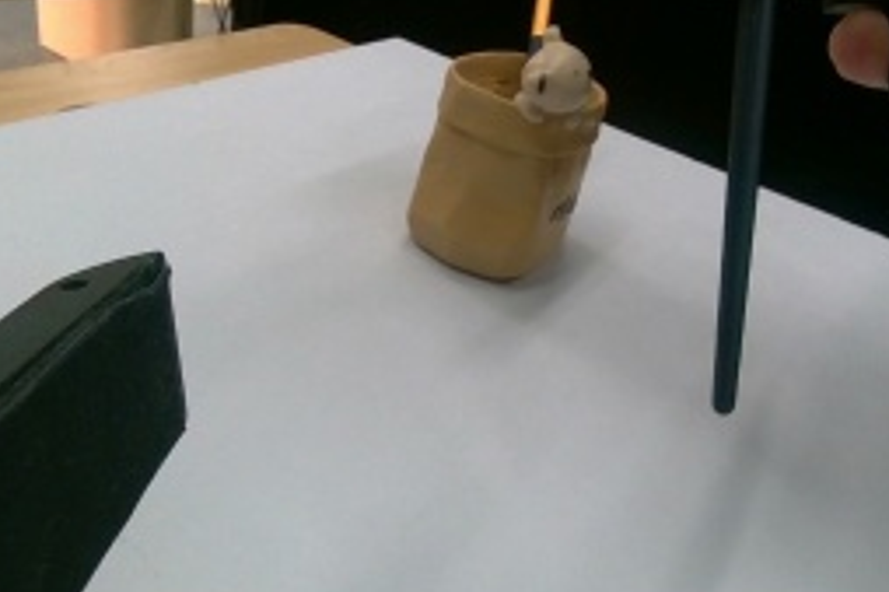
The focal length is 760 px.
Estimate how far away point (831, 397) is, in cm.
31.2
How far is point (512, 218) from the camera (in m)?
0.314
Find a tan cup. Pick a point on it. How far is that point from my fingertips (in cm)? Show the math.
Where the fingertips would meet: at (540, 316), depth ≈ 11.4 cm
Tan cup: at (495, 201), depth ≈ 31.1 cm
Forward = object depth − fingertip depth = 31.1 − 11.4 = 19.7 cm
Right of the fingertips ≈ -0.2 cm
Down from the fingertips ≈ -3.4 cm
Distance = √(forward² + right² + down²) = √(19.7² + (-0.2)² + (-3.4)²) = 20.0 cm
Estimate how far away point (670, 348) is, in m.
0.317
